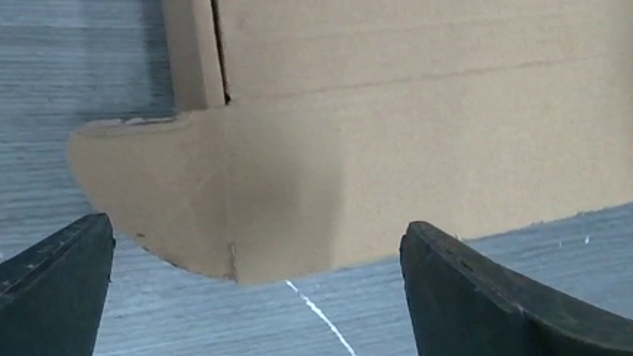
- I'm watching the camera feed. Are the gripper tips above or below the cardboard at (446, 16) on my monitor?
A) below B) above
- A)
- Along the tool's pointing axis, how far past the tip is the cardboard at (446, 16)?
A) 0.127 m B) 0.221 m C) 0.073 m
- C)
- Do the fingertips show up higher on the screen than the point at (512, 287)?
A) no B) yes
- B)
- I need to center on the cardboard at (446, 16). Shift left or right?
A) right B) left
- A)
